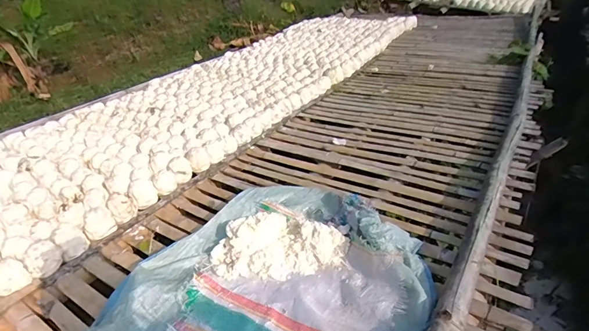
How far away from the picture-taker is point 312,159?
4.615 ft

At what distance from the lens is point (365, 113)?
1734mm

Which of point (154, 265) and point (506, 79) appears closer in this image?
point (154, 265)

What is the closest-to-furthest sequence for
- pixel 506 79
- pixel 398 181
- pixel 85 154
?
1. pixel 398 181
2. pixel 85 154
3. pixel 506 79

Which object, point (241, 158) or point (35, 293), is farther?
point (241, 158)

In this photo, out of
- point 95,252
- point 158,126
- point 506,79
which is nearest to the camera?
point 95,252

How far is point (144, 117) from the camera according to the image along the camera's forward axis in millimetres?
1655

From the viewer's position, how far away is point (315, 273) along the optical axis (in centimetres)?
91.9

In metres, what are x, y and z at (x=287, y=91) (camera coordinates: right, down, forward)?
(-0.033, -0.370, 1.832)

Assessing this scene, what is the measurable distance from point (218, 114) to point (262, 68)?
0.650 m

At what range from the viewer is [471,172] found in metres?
1.231

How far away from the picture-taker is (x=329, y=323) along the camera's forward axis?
79.5cm

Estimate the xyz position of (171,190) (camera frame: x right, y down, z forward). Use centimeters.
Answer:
(-42.3, 8.5, 126.2)

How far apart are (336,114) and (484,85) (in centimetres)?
76.7

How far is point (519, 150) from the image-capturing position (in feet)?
4.183

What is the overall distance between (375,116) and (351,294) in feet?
3.357

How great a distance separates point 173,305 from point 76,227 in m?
0.424

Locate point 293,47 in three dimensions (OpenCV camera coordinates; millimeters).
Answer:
(-10, -785, 2449)

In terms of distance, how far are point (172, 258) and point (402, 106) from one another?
124.7 cm

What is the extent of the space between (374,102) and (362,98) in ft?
0.320

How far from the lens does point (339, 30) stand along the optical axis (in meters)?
2.727

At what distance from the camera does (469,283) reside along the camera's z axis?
73.9 centimetres
